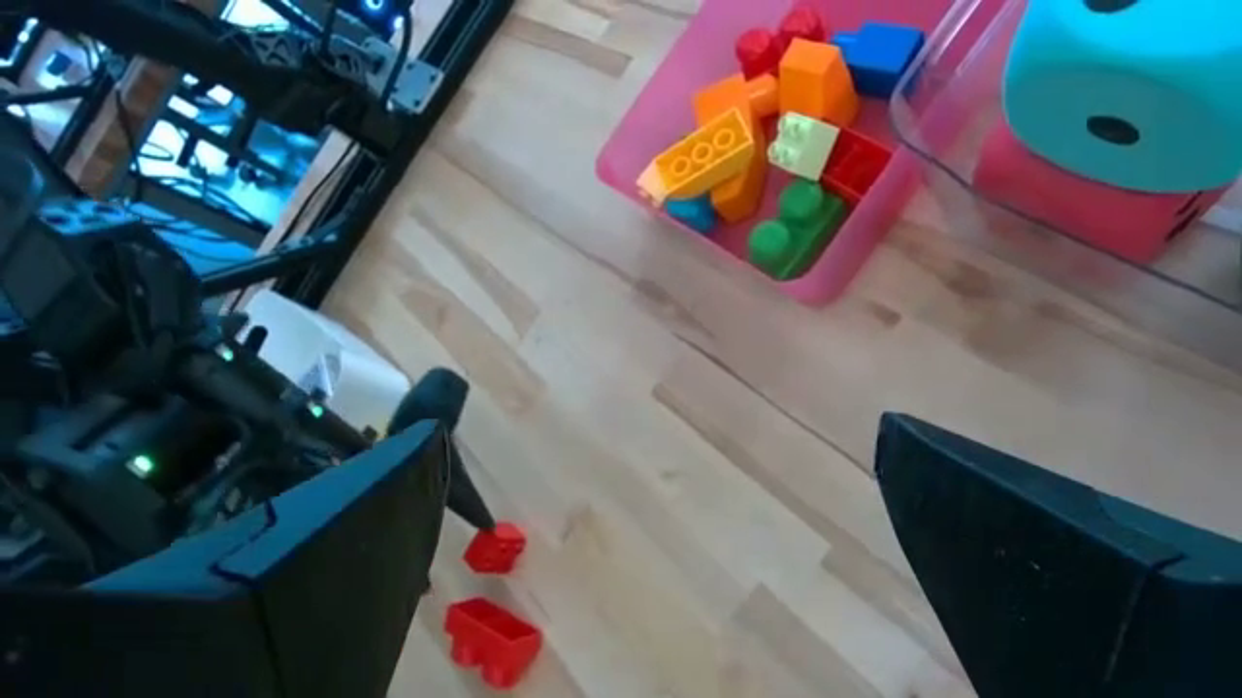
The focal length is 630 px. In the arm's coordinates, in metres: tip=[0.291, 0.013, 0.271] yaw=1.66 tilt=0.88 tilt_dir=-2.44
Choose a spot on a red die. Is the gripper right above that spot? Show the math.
Red die: pixel (1087, 194)
Where the gripper would land: (946, 527)
Gap right in the picture ≈ 0.086 m
Gap up in the picture ≈ 0.130 m
Picture right, in the arm's axes = (cos(yaw), sin(yaw)) = (cos(1.66), sin(1.66)) = (-0.089, 0.996)
Picture up, in the arm's axes = (-sin(yaw), cos(yaw)) = (-0.996, -0.089)
Move = gap right · picture right + gap up · picture up = 0.086 · (-0.089, 0.996) + 0.130 · (-0.996, -0.089) = (-0.137, 0.074) m
New position = tip + move = (0.291, 0.013) + (-0.137, 0.074) = (0.154, 0.087) m
Length of the move = √((-0.137)² + 0.074²) = 0.156 m
Lined up (within 0.02 m)? 0.156 ≥ 0.02, so no
